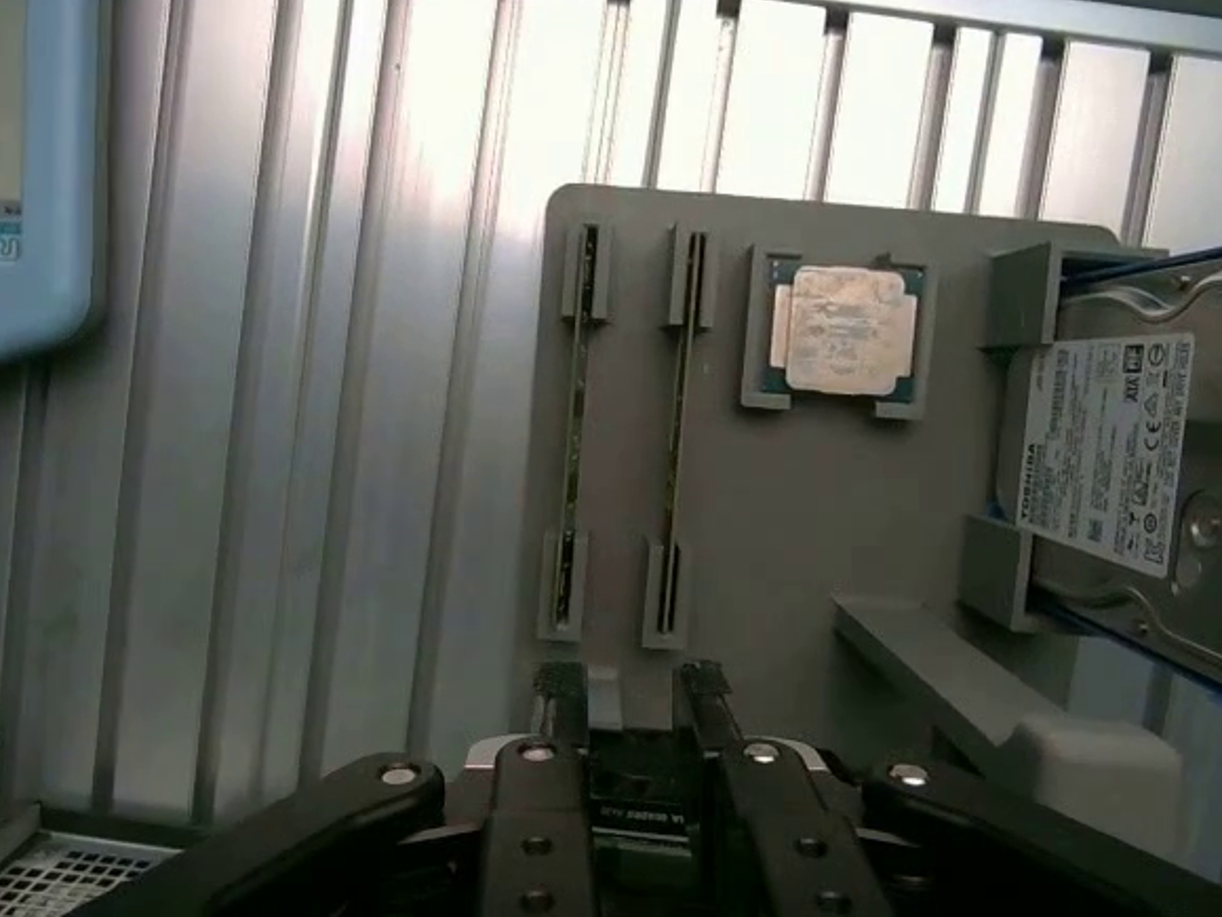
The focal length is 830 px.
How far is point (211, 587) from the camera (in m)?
0.309
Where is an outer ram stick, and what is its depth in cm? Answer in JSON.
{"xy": [572, 433], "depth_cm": 29.5}
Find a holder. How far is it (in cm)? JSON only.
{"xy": [793, 536], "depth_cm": 30.0}
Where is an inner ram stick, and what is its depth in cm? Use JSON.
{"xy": [677, 433], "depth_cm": 29.3}
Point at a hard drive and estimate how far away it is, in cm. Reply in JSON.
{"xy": [1132, 454], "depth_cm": 22.0}
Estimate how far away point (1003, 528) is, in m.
0.274
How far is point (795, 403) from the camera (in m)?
0.297
